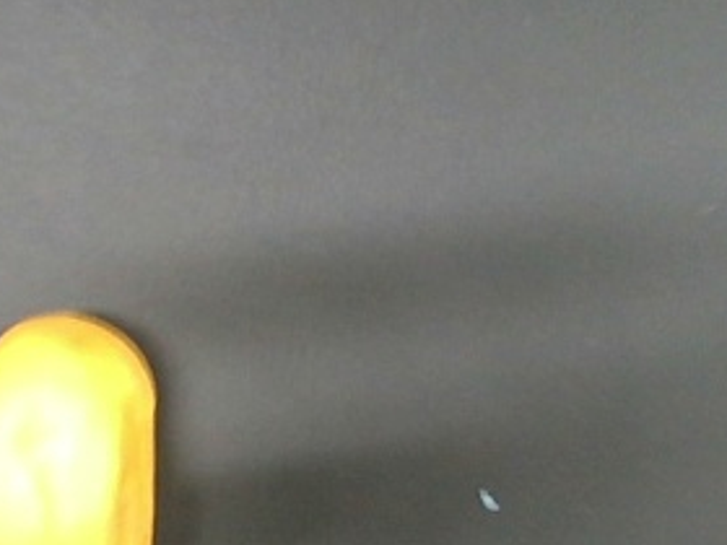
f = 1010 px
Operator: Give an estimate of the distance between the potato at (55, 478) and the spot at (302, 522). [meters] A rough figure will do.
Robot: 0.09
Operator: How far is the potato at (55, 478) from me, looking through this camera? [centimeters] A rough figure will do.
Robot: 26
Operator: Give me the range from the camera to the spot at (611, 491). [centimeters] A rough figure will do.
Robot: 34
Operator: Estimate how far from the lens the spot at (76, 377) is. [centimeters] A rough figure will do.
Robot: 26
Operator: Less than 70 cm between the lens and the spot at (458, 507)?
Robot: yes
